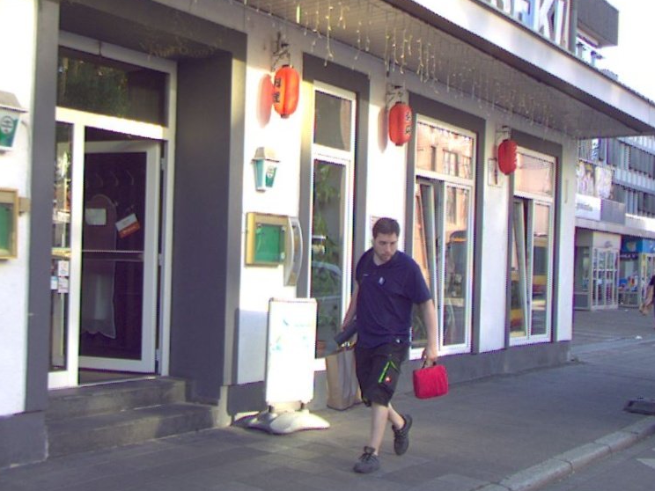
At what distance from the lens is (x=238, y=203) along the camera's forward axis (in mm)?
7687

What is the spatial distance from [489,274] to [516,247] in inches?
36.9

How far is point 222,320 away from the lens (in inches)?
300

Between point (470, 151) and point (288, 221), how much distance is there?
15.2 ft

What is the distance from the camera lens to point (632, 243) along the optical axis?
124 feet

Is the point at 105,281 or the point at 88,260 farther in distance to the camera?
the point at 105,281

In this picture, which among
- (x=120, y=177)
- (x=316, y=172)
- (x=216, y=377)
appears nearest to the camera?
(x=216, y=377)

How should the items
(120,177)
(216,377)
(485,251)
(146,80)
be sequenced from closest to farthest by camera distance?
(216,377) → (146,80) → (120,177) → (485,251)

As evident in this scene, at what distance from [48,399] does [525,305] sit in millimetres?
9125

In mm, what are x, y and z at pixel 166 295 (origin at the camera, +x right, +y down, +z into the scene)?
(-1472, 442, 7905)

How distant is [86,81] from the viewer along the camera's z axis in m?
8.77

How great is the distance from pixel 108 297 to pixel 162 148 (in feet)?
9.60

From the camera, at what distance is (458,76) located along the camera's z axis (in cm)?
1119

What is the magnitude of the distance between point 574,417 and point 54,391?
5.29 meters

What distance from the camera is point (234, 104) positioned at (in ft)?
25.0

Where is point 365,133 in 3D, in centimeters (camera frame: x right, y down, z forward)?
(37, -115, 952)

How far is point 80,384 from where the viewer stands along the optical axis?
6879 millimetres

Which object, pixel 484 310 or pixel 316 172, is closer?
pixel 316 172

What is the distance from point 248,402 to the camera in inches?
310

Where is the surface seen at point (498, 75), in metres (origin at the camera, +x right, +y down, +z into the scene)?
(1.98, -1.95, 10.97)

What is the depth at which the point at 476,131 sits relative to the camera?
11957 mm

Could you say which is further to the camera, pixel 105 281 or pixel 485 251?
pixel 485 251

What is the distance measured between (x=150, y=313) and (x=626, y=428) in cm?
461
